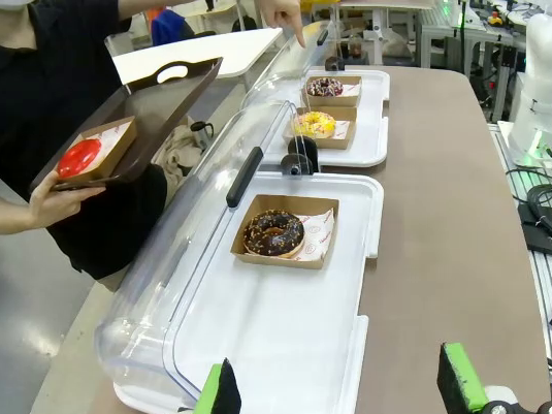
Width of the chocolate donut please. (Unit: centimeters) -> approximately 9.2 centimeters
